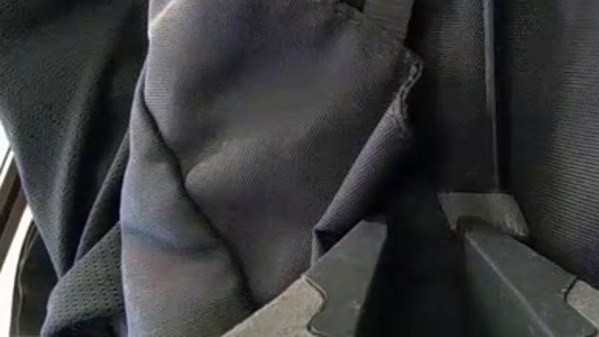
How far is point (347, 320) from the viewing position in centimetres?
6.3

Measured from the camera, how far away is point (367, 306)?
7.1 centimetres

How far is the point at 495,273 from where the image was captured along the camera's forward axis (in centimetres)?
7.8

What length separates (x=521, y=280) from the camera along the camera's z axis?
7.2cm

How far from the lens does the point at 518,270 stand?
7.5cm

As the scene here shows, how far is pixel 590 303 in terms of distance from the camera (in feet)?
0.20

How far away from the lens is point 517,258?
0.08m

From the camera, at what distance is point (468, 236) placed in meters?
0.09

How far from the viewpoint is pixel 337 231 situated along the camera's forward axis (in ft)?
0.35
